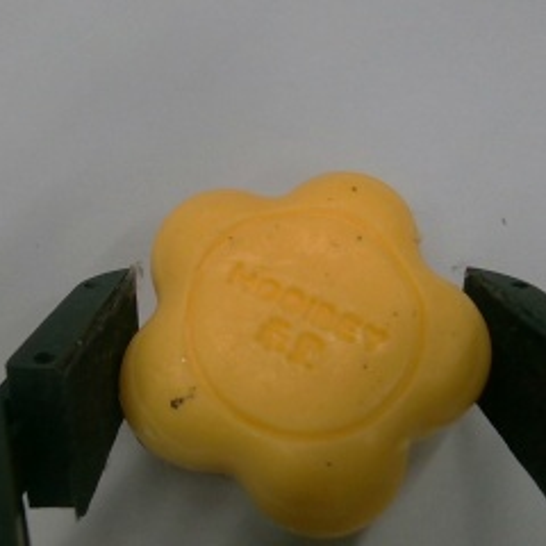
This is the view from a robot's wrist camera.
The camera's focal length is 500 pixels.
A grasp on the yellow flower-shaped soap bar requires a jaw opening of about 5.1 centimetres.
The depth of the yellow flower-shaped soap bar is 7.6 centimetres.
